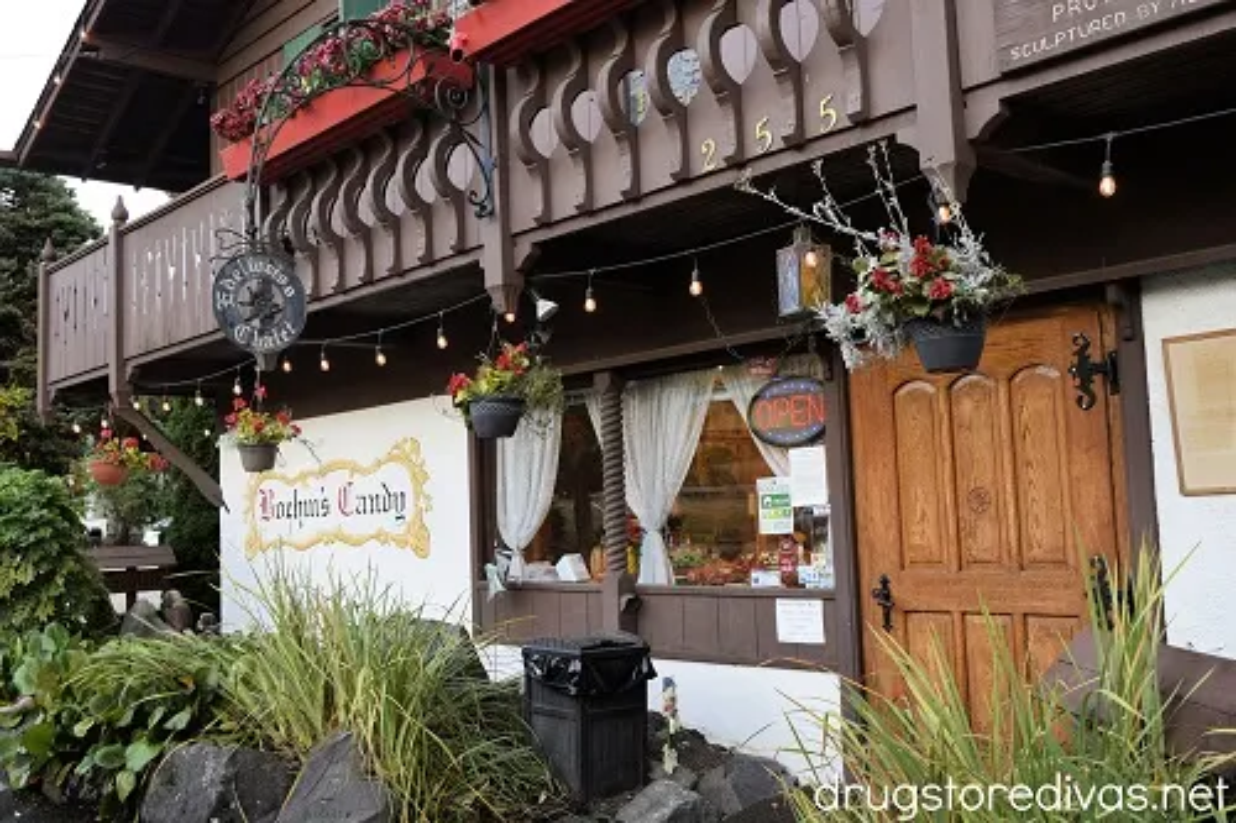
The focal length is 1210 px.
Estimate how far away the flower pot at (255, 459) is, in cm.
906.2
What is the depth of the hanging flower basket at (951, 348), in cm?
473.8
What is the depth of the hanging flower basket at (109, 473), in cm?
1090.6
